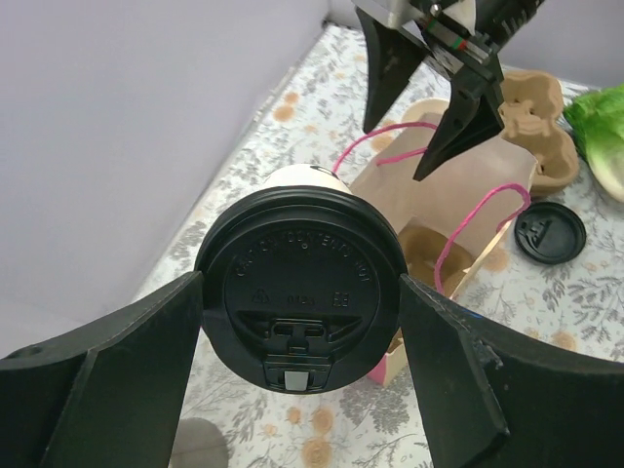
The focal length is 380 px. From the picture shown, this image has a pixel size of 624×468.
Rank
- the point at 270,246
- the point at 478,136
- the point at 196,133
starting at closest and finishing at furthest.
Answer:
1. the point at 270,246
2. the point at 478,136
3. the point at 196,133

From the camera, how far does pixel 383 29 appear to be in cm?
27.9

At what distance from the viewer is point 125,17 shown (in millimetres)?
452

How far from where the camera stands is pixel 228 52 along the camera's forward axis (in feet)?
2.062

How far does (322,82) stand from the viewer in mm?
757

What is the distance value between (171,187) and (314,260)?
1.815 ft

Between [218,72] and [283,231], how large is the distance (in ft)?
1.890

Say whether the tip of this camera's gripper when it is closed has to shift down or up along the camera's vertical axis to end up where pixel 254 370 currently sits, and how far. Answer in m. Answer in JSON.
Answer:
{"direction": "down", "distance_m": 0.037}

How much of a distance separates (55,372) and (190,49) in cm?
59.2

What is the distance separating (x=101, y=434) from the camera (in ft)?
0.243

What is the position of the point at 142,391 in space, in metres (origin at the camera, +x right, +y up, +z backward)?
(-0.040, -0.038, -0.093)

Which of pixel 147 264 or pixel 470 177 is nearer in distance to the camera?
pixel 470 177

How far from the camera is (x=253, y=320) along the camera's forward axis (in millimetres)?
152

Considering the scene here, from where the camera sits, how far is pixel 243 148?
72.0 cm

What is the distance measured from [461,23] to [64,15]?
0.397 metres

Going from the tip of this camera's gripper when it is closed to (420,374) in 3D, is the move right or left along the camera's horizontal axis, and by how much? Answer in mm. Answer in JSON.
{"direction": "right", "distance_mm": 38}

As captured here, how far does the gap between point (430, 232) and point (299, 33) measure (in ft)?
1.691

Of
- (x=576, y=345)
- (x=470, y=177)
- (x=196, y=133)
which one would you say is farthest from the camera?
(x=196, y=133)

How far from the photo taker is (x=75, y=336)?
0.085 meters

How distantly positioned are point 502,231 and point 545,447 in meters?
0.267

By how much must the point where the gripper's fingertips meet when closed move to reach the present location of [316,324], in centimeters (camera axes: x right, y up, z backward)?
(0.6, -1.6, -0.2)

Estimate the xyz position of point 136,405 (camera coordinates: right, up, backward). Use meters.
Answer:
(-0.039, -0.039, -0.089)

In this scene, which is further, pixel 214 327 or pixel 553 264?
pixel 553 264

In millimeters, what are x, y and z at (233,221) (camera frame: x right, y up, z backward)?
(-25, 6, -138)

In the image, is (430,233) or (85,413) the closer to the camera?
(85,413)

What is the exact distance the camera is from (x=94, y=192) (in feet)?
1.676

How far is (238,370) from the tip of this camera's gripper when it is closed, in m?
0.047
